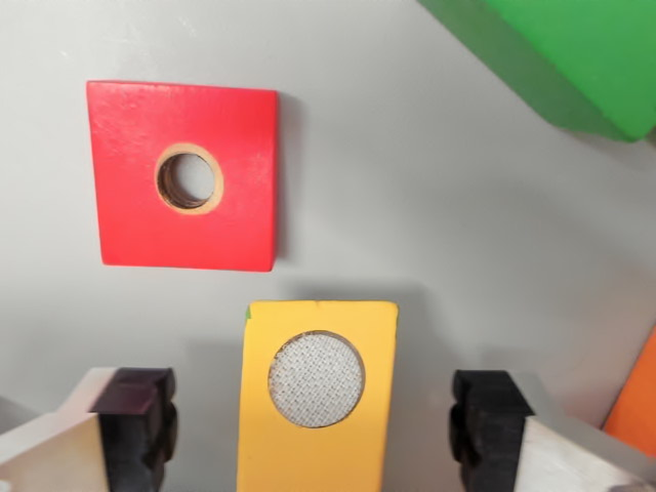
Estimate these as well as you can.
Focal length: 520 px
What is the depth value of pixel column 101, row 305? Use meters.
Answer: Pixel column 101, row 305 sits about 0.118m away.
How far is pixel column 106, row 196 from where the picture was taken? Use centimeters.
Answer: I'd say 10.1cm.
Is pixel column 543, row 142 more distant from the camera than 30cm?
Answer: No.
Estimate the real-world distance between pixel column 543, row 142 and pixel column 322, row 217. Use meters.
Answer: My estimate is 0.048m.
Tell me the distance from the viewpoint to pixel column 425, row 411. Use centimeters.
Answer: Approximately 12.6cm.
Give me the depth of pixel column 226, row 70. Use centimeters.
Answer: It's 10.3cm away.
